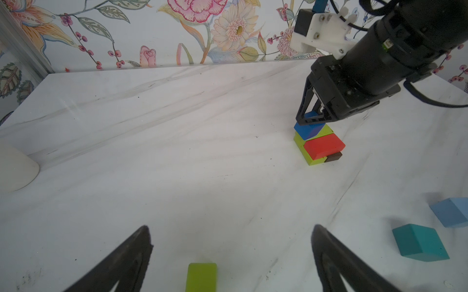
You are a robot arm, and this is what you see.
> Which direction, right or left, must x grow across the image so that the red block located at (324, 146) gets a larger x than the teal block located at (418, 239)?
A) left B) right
A)
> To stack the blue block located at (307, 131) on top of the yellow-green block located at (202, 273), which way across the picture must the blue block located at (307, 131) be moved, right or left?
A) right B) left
B)
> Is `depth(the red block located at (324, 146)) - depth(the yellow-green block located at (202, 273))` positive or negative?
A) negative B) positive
B)
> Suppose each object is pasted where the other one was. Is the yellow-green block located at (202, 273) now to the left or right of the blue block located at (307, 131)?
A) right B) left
A)
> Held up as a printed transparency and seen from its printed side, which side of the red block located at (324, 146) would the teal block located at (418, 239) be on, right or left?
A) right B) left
A)
